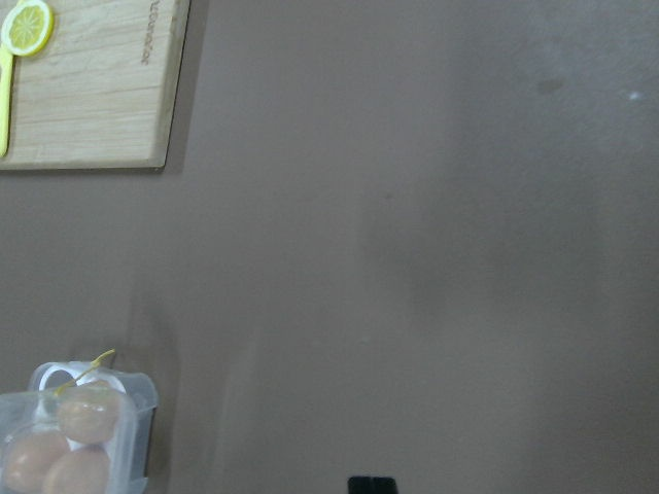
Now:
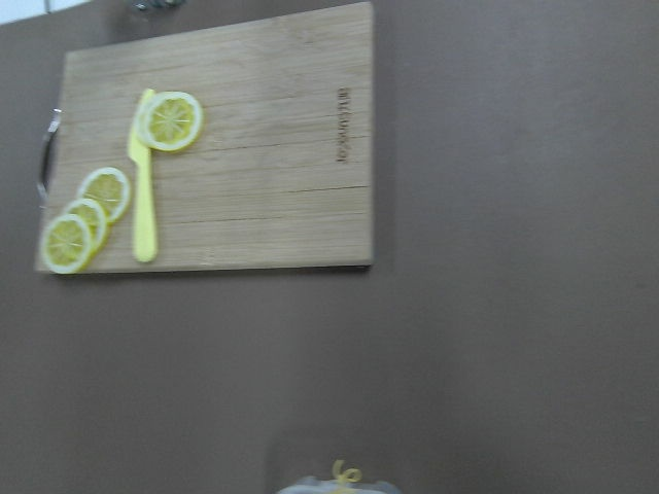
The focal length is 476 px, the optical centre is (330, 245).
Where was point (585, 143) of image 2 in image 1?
[363, 38]
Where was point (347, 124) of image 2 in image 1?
[154, 24]
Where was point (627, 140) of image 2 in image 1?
[404, 33]
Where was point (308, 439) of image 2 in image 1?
[94, 327]
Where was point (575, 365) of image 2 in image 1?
[309, 276]
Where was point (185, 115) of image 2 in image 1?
[38, 21]
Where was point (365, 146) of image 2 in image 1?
[163, 46]
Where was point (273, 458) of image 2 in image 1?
[69, 340]
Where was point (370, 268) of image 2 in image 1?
[163, 168]
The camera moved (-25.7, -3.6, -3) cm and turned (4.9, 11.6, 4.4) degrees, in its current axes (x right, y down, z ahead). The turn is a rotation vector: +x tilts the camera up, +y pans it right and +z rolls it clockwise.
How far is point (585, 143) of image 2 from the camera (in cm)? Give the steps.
In image 1: (363, 38)
Lens distortion: small
With the camera's turn undone = (363, 38) rotated by (-4.9, -11.6, -4.4) degrees = (253, 85)
Shift in x = 253 - 585 = -332 px
Pixels from centre = 253 - 330 = -77 px
Depth = (focal length × move right - pixels from centre × move ahead) / shift = (476 × (-25.7) - (-77) × (-3)) / (-332) = (-12233.2 - 231) / (-332) = -12464.2 / (-332) = 37.5 cm
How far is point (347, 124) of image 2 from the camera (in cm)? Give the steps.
In image 1: (154, 24)
Lens distortion: small
With the camera's turn undone = (154, 24) rotated by (-4.9, -11.6, -4.4) degrees = (26, 70)
Shift in x = 26 - 347 = -321 px
Pixels from centre = 26 - 330 = -304 px
Depth = (focal length × move right - pixels from centre × move ahead) / shift = (476 × (-25.7) - (-304) × (-3)) / (-321) = (-12233.2 - 912) / (-321) = -13145.2 / (-321) = 41.0 cm
